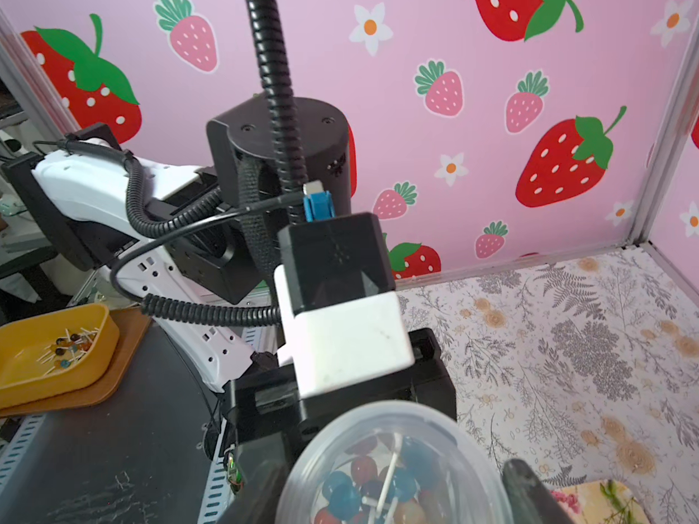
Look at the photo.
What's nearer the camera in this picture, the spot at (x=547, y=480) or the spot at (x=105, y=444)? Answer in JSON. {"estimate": "spot at (x=547, y=480)"}
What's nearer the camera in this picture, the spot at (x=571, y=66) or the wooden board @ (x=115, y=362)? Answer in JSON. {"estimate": "spot at (x=571, y=66)"}
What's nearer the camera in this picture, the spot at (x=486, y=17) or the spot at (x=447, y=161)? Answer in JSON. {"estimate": "spot at (x=486, y=17)"}
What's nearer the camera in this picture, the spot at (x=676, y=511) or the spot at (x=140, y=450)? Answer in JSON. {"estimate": "spot at (x=676, y=511)"}
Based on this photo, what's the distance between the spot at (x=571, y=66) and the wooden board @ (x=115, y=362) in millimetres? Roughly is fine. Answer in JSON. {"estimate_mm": 964}
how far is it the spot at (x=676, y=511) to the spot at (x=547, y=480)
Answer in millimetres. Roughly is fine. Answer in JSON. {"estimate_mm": 147}
